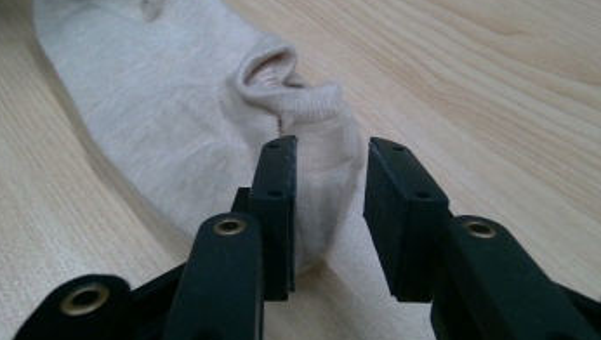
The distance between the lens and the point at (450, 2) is 21.0 cm.
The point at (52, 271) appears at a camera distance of 12.4 cm.
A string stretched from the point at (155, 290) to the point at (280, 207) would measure 2.7 cm.
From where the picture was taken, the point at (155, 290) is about 6.5 cm away.
